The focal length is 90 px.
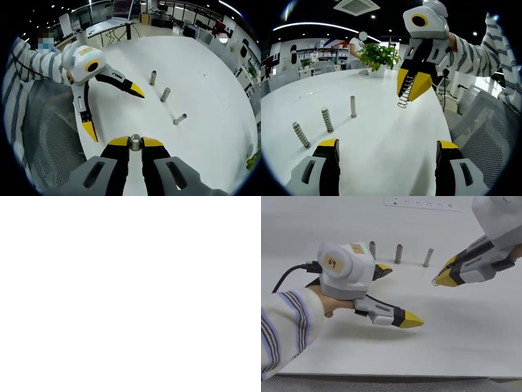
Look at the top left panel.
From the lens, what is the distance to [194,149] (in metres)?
0.17

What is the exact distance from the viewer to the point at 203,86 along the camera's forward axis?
0.920 feet

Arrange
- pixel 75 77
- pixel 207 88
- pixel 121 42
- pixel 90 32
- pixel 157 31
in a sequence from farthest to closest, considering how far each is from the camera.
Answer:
pixel 157 31, pixel 121 42, pixel 90 32, pixel 207 88, pixel 75 77

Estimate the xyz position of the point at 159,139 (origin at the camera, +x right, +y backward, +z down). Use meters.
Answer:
(0.068, -0.200, 0.103)

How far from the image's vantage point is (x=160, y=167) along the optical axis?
4.6cm

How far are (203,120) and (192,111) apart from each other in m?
0.05

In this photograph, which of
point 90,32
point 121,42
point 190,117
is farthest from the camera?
point 121,42

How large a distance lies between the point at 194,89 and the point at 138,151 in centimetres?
29.3

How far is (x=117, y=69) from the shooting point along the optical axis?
335 mm

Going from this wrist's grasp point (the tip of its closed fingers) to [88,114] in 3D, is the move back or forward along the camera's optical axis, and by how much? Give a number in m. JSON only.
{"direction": "forward", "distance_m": 0.031}

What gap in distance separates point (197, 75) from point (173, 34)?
3.70 metres

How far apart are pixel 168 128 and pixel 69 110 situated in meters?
0.34

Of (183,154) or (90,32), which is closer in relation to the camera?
(183,154)

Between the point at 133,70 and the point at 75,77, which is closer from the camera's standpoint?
the point at 75,77

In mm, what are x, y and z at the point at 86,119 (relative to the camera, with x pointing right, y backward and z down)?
(-96, -153, 40)

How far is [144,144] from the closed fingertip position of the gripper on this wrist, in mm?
38

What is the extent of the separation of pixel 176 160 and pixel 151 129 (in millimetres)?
167

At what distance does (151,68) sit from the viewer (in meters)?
0.33

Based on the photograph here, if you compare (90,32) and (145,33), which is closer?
(90,32)

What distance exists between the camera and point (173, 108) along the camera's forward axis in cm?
24.0

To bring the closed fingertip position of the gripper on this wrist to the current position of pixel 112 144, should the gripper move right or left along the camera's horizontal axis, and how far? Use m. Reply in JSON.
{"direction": "left", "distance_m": 0.028}

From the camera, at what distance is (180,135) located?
0.20m

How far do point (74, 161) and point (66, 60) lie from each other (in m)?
0.26

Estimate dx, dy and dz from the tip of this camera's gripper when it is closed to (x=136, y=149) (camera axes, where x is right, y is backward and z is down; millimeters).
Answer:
(-1, 21, 7)

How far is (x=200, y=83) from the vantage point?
29.0cm

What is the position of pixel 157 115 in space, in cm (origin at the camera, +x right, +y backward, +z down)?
(6.5, -23.4, 4.4)

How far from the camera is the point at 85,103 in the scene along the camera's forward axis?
16.0 cm
